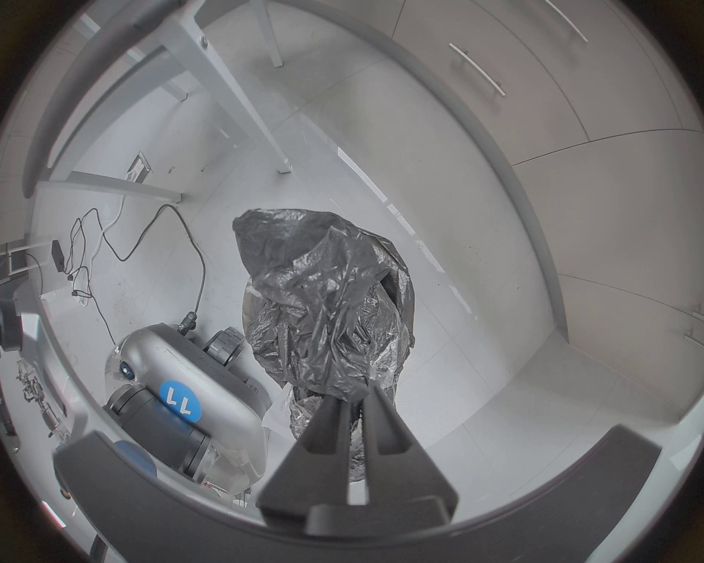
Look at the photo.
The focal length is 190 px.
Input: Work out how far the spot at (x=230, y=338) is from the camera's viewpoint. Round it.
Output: The depth is 41 cm.
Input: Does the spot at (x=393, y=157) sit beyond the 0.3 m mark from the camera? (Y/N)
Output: Y
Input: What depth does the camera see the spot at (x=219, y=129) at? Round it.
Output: That's 37 cm.
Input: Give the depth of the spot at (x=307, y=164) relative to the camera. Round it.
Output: The spot at (x=307, y=164) sits about 42 cm away.
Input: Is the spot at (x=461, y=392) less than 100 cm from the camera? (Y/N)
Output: Y
